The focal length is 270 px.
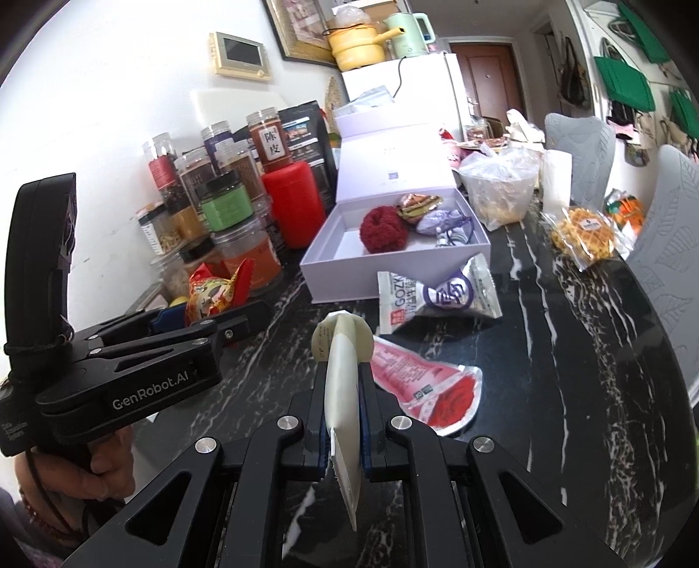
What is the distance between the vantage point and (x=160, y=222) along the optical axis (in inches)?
14.74

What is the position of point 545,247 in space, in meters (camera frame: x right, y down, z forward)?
(0.298, -0.075, 0.310)

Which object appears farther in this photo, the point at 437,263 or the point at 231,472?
the point at 437,263

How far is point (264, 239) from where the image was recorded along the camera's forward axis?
1.235 ft

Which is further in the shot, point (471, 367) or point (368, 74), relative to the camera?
point (368, 74)

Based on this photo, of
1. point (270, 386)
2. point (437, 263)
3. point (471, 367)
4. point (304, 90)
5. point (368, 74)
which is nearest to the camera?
point (471, 367)

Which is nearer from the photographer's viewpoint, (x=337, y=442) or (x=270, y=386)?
(x=337, y=442)

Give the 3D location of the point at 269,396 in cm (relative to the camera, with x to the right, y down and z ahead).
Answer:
(-7.3, 9.5, 24.5)

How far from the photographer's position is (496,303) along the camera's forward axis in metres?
0.232

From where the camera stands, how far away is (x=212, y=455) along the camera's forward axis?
0.061 meters

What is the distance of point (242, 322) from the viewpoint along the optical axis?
0.450ft

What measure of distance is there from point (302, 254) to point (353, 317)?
37.4cm

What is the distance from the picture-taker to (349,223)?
1.635 ft

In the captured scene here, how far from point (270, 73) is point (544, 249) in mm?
853

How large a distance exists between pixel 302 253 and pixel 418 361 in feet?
1.062

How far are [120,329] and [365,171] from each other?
48.7 centimetres

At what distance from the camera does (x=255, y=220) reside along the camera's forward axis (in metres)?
0.359

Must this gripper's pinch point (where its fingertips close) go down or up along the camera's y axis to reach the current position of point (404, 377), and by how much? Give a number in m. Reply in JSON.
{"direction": "down", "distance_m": 0.029}

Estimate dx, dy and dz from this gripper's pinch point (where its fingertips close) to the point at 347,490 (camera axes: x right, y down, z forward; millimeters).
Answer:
(0, 27, -57)

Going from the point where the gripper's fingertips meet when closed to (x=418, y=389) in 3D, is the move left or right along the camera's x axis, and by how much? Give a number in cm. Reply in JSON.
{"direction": "right", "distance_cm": 5.9}

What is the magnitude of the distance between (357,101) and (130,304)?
0.758m

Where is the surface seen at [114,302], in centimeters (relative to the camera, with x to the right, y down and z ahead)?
(-38.7, 0.6, 33.2)

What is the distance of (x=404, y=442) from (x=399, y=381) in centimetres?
14.5

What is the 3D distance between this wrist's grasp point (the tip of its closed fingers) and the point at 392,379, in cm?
10.1

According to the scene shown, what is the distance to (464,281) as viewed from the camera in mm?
241

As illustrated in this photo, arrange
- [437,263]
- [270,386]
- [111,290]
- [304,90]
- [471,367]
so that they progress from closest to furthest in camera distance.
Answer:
[471,367]
[270,386]
[437,263]
[111,290]
[304,90]

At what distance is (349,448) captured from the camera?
7.8 centimetres
